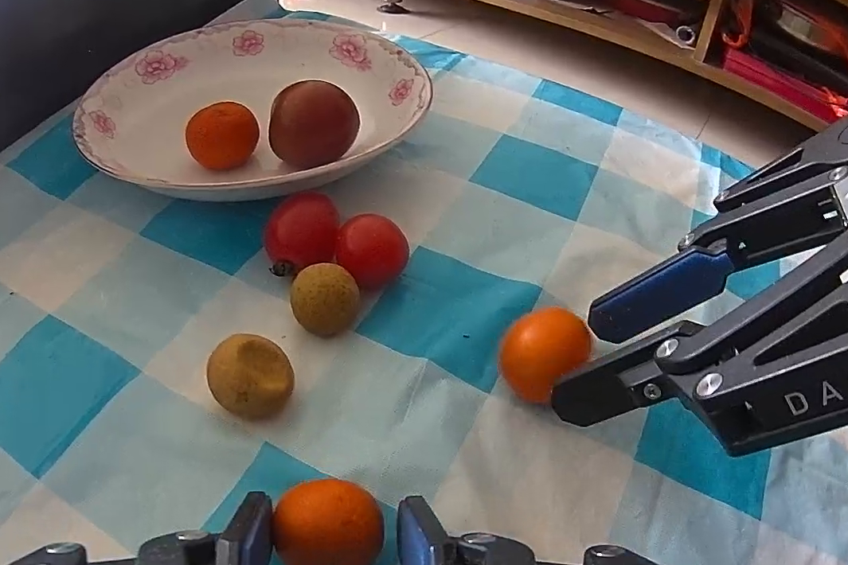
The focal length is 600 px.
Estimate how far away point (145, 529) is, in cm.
17.0
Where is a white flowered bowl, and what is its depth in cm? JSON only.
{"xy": [130, 121], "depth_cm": 28.4}
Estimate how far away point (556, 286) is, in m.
0.230
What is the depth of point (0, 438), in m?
0.186
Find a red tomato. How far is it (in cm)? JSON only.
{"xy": [373, 250], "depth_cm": 21.4}
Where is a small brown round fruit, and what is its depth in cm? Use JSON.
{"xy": [315, 121], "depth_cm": 24.2}
